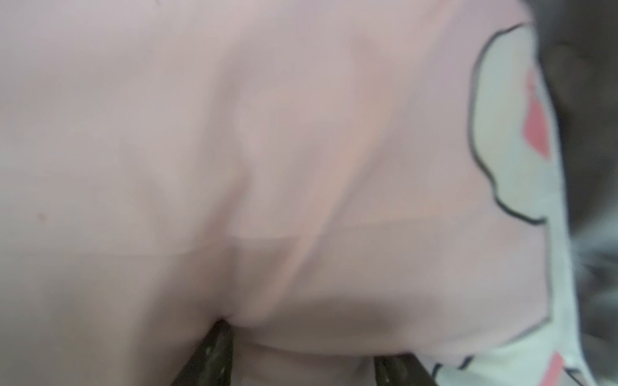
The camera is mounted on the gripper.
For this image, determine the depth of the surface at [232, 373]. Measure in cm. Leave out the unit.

9.0

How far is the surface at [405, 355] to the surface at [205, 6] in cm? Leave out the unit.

11.5

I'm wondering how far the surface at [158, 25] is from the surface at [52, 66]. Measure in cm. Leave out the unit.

3.6

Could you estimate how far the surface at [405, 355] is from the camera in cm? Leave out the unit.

7.9

